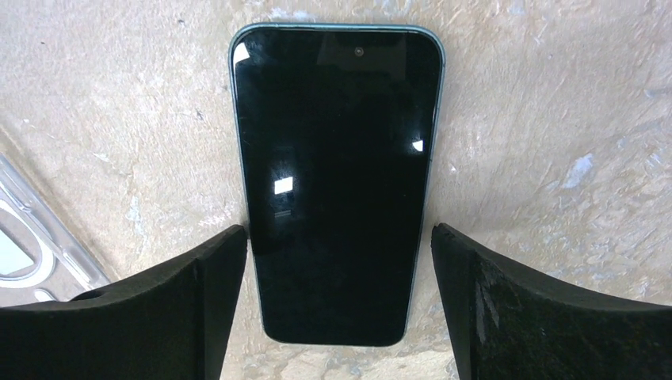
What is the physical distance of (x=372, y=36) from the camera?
114 millimetres

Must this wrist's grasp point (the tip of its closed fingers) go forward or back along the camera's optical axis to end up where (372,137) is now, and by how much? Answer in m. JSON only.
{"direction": "back", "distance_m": 0.021}

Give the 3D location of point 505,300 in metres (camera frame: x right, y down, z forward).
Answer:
(0.040, 0.025, 0.083)

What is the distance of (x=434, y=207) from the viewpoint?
14.7cm

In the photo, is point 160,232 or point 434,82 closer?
point 434,82

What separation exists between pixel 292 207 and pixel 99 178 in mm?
81

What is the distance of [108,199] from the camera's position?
0.478 ft

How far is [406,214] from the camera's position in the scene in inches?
5.62

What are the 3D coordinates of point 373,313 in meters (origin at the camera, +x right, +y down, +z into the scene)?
(0.015, 0.057, 0.168)

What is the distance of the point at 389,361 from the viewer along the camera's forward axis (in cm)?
19.1

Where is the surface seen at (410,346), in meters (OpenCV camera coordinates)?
(0.037, 0.081, 0.185)

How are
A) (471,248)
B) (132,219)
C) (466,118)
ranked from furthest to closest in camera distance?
(132,219)
(466,118)
(471,248)

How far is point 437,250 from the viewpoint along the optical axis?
0.460ft

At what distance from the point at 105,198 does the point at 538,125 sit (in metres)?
0.18

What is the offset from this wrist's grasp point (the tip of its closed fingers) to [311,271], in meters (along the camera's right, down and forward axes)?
(-0.013, 0.019, 0.007)

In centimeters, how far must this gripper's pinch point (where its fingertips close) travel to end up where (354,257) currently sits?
1.5

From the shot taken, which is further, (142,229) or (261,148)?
(142,229)

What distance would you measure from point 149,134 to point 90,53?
33 mm

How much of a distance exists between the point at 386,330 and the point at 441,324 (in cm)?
3.0

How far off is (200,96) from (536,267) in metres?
0.17

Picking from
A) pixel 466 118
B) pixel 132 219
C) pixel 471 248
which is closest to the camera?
pixel 471 248

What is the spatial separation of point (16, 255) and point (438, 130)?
0.20 m

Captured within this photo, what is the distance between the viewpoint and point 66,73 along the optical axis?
0.12m

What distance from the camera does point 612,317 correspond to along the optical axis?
50mm

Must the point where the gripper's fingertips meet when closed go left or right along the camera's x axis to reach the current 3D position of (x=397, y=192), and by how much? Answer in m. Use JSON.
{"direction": "right", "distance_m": 0.024}

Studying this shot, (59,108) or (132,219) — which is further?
(132,219)

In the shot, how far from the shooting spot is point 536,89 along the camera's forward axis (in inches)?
4.93
